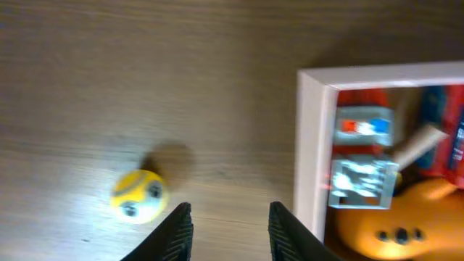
right shift needed to reach the small yellow ball toy located at (139,193)? Answer yes or no. Answer: No
sideways offset the orange toy located at (415,231) vs gripper
Answer in cm. Answer: 15.7cm to the right
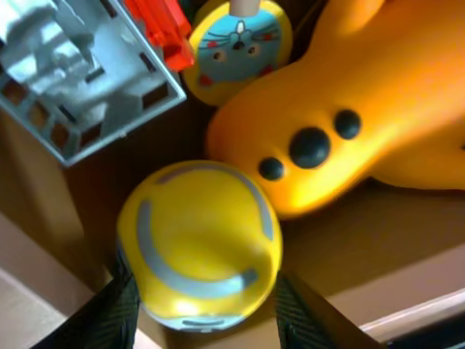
right shift needed to reach the orange toy located at (398,88)? Answer yes or no. Answer: Yes
sideways offset the yellow round toy located at (241,45) vs gripper
Answer in cm. Answer: 1.3cm to the right
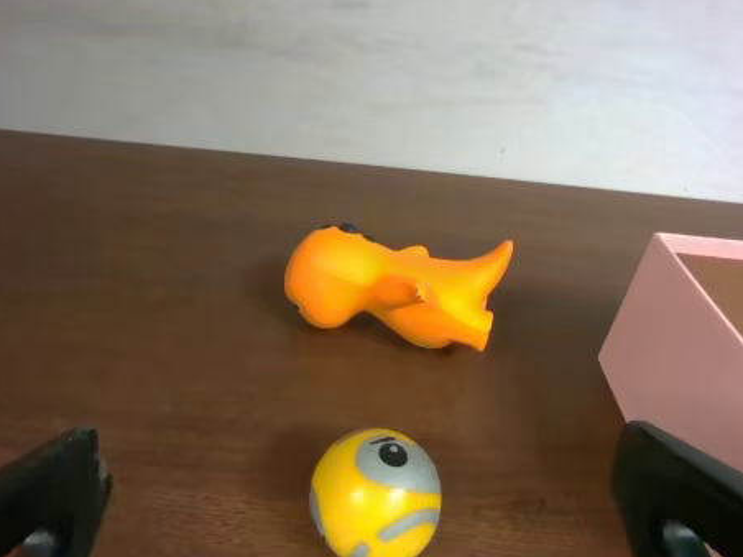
right shift needed to reach the orange toy? Answer yes or no. Answer: Yes
sideways offset the yellow ball vs gripper
Answer in cm. Answer: 0.5cm to the right
